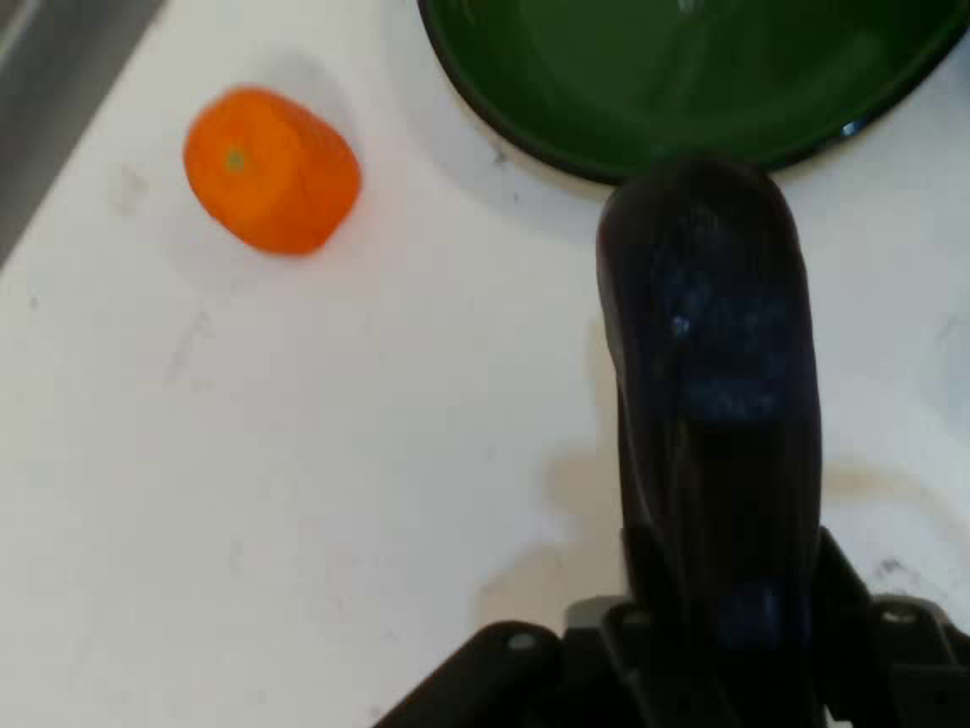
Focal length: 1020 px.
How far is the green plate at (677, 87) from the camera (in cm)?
37.3
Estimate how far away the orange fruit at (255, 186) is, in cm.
41.9
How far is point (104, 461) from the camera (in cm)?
46.5
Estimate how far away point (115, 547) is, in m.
0.458
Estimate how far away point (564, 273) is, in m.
0.411
